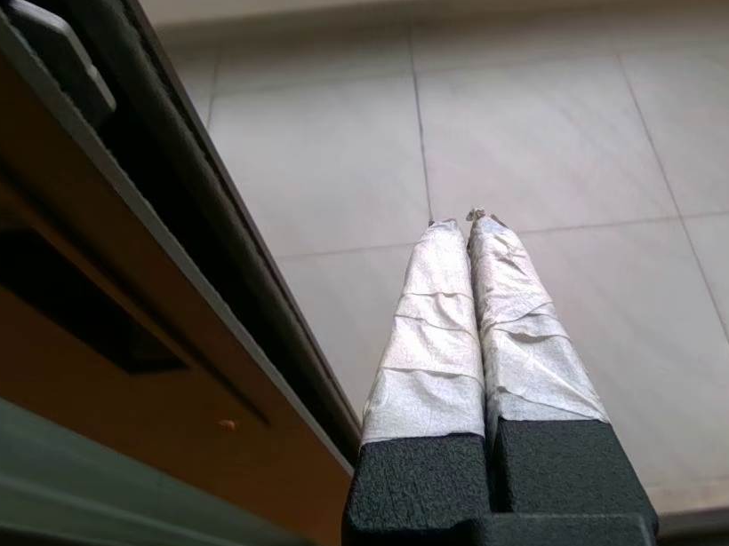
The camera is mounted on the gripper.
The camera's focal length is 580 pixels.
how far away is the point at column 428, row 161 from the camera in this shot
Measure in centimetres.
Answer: ~151.8 centimetres
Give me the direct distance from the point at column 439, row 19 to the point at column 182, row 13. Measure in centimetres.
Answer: ~77.6 centimetres
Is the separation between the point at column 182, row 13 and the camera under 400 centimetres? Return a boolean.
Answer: true
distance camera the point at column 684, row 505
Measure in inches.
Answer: ~40.7 inches
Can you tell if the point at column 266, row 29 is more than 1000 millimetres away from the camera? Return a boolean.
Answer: true
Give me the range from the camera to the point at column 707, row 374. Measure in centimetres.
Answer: ~115.0 centimetres
